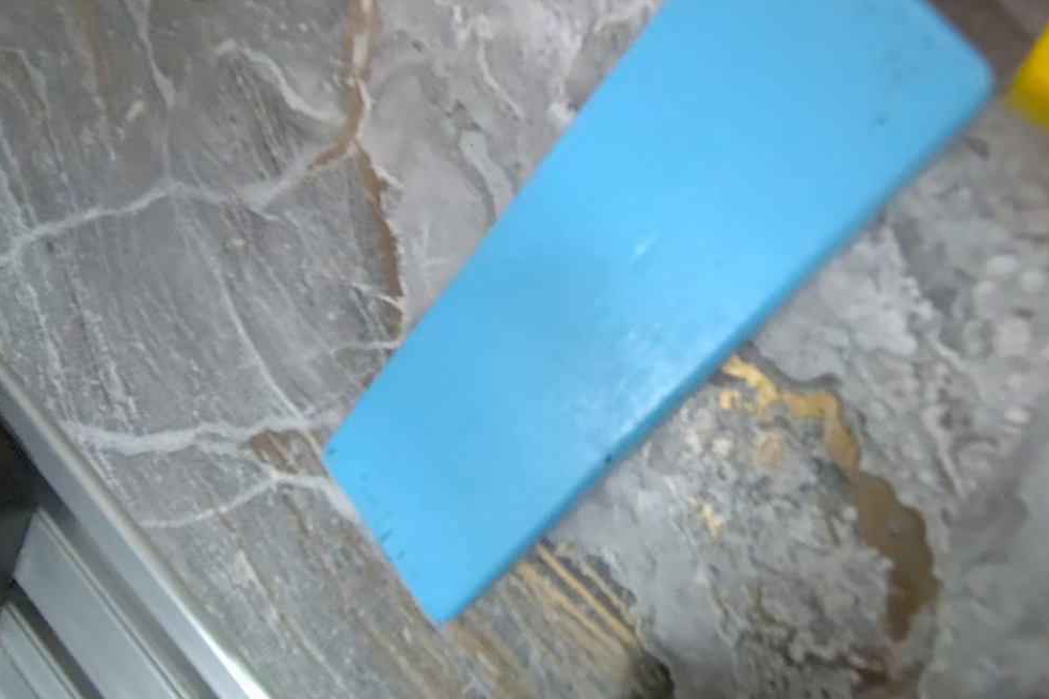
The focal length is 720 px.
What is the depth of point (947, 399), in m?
0.079
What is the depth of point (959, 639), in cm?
8.1
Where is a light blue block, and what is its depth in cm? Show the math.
Position in the image: (660, 239)
Edge pixels: (536, 170), (727, 355)
Apparent size = sqrt((727 - 536)^2 + (355 - 170)^2) = 266 px
True size: about 2.8 cm
Depth = focal length * true size / apparent size = 720 * 2.8 / 266 = 7.6 cm
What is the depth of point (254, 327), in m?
0.119
